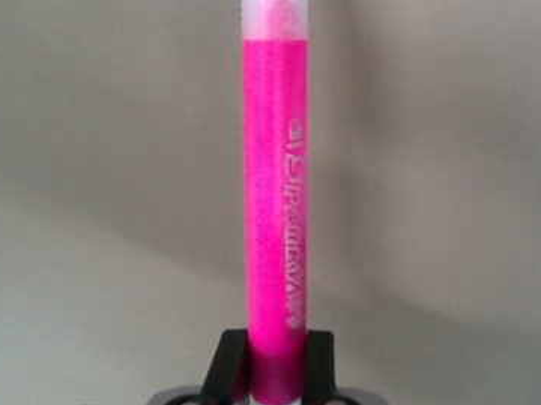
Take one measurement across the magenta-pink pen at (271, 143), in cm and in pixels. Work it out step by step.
Real size ≈ 1.4 cm
Endpoints: (244, 143), (305, 143)
Size in pixels = 305 − 244 = 61 px
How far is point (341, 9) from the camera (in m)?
0.162
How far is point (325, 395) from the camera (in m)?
0.124
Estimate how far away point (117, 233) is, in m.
0.207
